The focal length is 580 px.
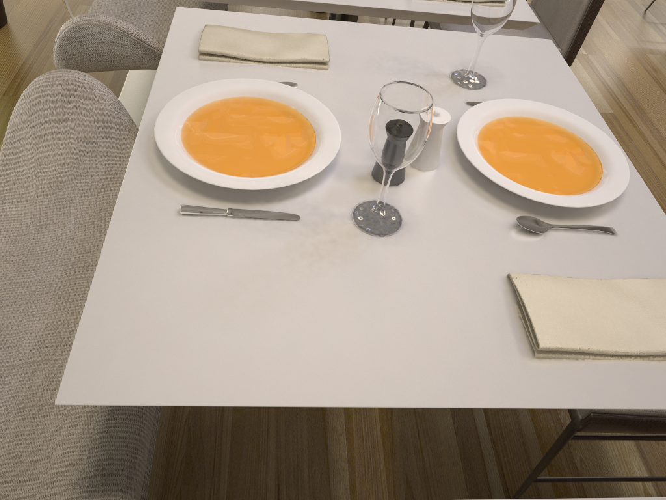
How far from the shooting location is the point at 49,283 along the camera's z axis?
1.11m

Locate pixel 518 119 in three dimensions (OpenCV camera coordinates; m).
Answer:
(0.37, -0.21, 1.15)

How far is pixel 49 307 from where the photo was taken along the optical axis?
107cm

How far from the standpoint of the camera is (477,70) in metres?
1.31

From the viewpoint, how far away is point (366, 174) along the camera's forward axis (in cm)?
101

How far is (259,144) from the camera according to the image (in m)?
1.00

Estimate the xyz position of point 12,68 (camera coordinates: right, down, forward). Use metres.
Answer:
(-1.35, -0.66, 2.42)

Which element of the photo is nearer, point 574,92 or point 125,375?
point 125,375

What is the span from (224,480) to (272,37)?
1.03 metres

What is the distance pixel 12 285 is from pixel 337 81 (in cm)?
76

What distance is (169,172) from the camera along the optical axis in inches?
37.3

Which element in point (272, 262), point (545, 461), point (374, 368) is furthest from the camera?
point (545, 461)

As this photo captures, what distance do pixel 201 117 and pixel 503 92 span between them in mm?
657

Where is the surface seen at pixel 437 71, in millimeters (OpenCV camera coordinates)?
(233, -345, 1288)

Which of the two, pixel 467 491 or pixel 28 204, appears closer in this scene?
pixel 28 204

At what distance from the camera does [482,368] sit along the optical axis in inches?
29.7

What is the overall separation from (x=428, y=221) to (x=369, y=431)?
29.9 inches

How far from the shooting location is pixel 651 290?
0.87 metres

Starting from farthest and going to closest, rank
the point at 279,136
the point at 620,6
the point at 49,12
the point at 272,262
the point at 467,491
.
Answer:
1. the point at 620,6
2. the point at 49,12
3. the point at 467,491
4. the point at 279,136
5. the point at 272,262

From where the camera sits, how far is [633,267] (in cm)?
92

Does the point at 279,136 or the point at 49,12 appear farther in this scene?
the point at 49,12

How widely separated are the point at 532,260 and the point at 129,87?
1.97 metres

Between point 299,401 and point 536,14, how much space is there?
2120mm
